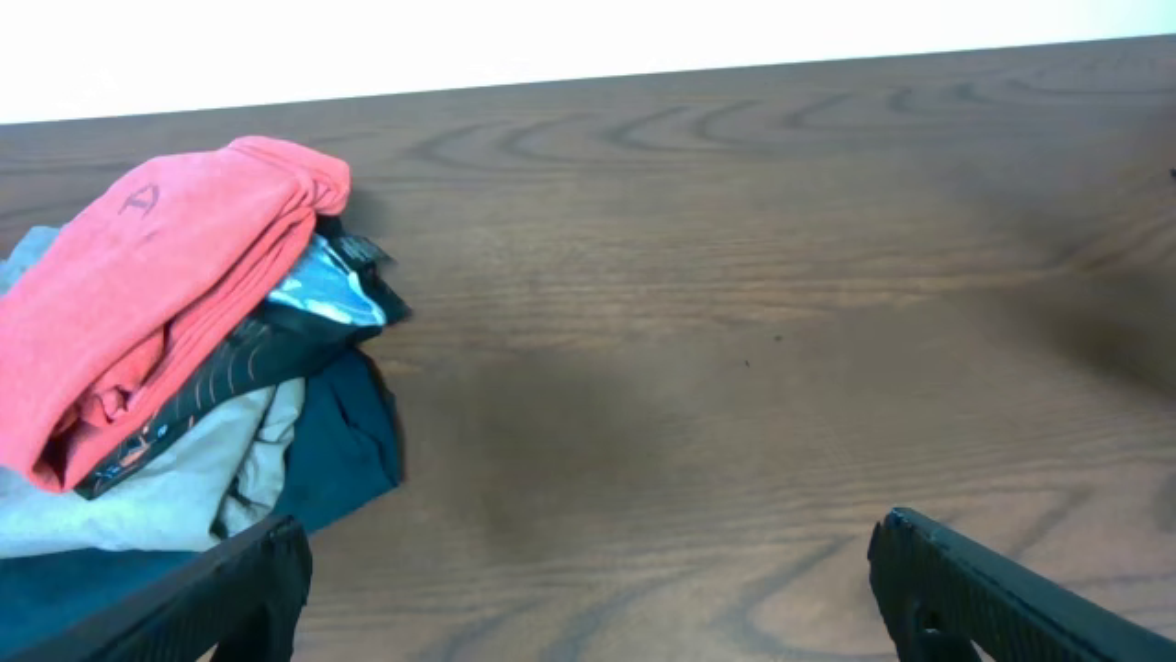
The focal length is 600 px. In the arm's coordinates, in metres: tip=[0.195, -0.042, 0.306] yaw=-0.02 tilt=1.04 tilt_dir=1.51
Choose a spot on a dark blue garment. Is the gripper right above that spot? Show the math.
Dark blue garment: at (59, 587)
Where the gripper would land: below the picture
Offset right in the picture ≈ -0.285 m
Offset up in the picture ≈ 0.039 m
Picture right, in the arm's axes = (cos(yaw), sin(yaw)) = (cos(-0.02), sin(-0.02)) = (1.000, -0.020)
Picture up, in the arm's axes = (-sin(yaw), cos(yaw)) = (0.020, 1.000)
Move = offset right × picture right + offset up × picture up = -0.285 × (1.000, -0.020) + 0.039 × (0.020, 1.000) = (-0.284, 0.045) m
Target = tip + move = (0.195, -0.042) + (-0.284, 0.045) = (-0.089, 0.003) m
Distance to move = √((-0.284)² + 0.045²) = 0.288 m
Lined up (within 0.02 m)? 0.288 ≥ 0.02, so no
